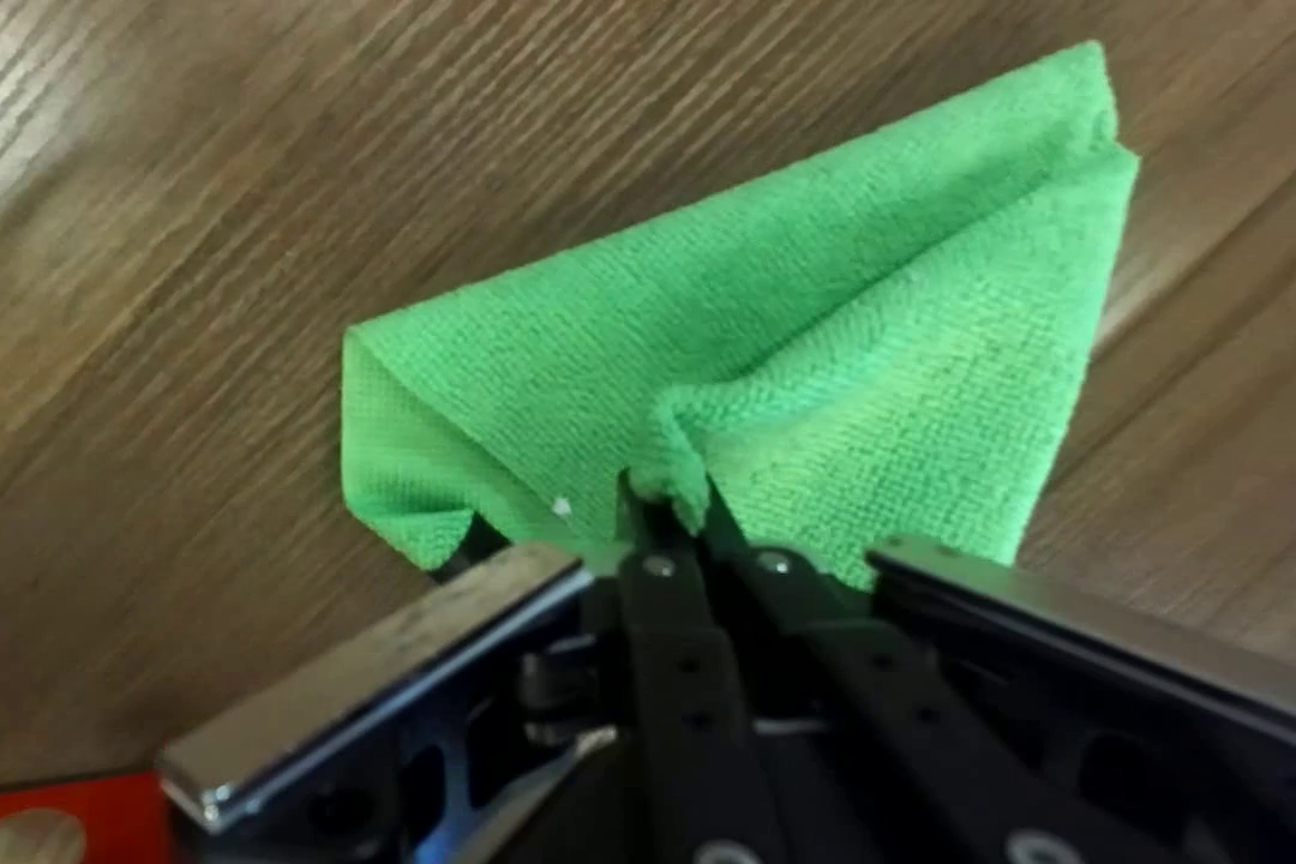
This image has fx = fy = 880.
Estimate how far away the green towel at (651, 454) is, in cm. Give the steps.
Real span ≈ 16.9 cm
Edges: (403, 551), (1107, 278)
Span in pixels = √((1107 - 403)² + (551 - 278)²) = 755 px
Depth = focal length × real span / span in pixels = 880 × 16.9 / 755 = 19.7 cm
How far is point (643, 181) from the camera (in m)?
0.200
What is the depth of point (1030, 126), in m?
0.190
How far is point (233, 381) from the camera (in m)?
0.199
